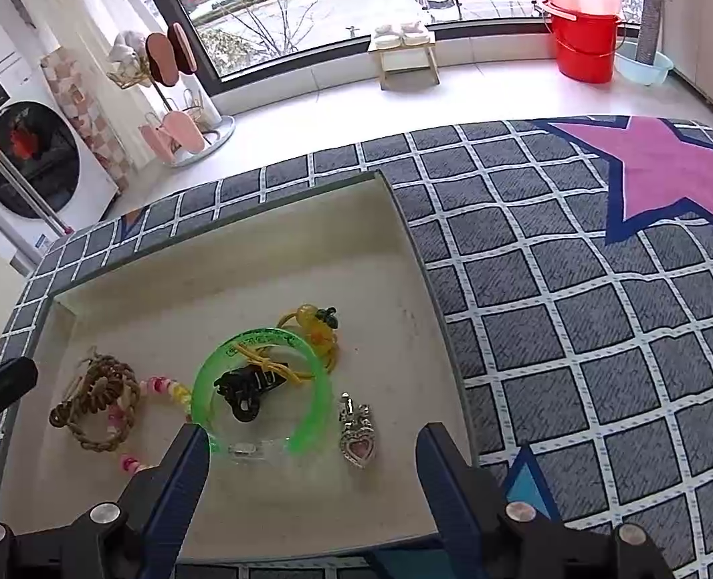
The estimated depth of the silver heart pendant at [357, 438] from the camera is 18 cm.
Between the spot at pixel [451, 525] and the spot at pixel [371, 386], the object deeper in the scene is the spot at pixel [371, 386].
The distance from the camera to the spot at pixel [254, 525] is 16 cm.
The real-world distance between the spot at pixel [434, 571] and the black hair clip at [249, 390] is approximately 12 cm.
